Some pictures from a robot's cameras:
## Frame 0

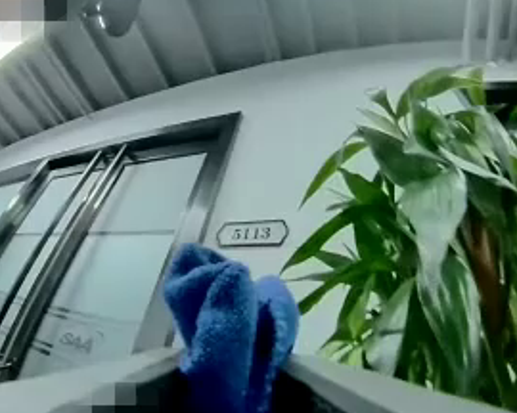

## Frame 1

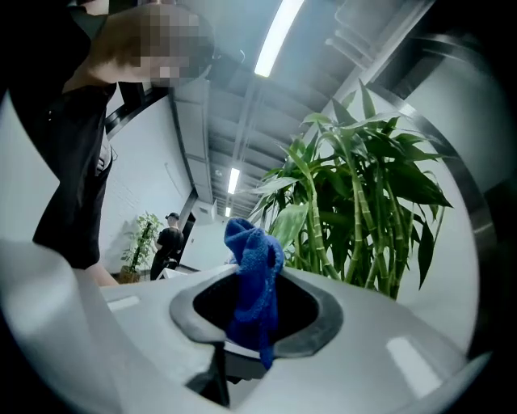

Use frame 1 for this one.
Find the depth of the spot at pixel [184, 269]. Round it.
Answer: roughly 5.0 m
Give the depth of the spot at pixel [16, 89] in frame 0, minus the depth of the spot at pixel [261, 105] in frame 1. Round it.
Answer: 0.7 m
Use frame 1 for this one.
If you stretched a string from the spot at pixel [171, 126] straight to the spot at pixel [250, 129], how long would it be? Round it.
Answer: roughly 1.8 m
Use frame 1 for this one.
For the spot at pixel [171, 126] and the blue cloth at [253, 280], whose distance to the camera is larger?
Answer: the spot at pixel [171, 126]
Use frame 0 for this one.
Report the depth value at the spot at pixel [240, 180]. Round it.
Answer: roughly 1.2 m
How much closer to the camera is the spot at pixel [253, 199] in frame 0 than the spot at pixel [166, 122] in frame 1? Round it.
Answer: 0.7 m
